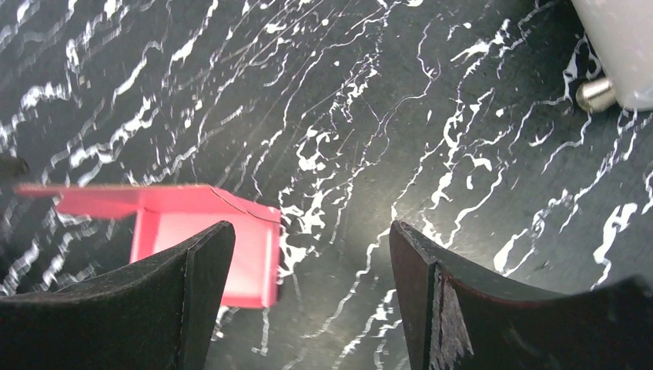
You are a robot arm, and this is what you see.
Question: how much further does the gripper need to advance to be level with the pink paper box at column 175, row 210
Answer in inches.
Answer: 3.9 in.

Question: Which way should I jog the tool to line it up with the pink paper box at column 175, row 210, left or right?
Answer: Left.

